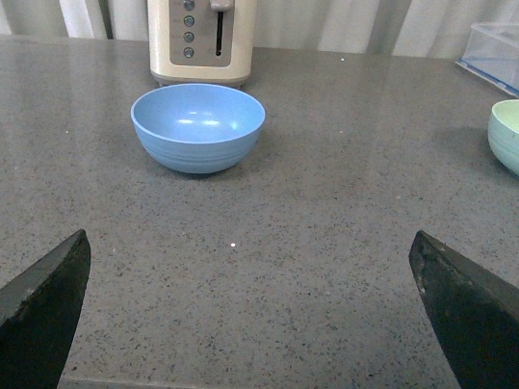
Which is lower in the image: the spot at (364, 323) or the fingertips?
The spot at (364, 323).
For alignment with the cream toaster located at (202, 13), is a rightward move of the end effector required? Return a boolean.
False
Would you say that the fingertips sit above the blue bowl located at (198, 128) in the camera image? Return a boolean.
False.
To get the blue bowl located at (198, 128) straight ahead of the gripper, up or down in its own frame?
Down.
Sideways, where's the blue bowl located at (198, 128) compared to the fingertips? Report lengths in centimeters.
2.2 centimeters to the left.
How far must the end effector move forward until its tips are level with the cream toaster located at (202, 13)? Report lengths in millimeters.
448 millimeters.
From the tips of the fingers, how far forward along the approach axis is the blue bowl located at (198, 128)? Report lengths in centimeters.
32.5 centimeters.
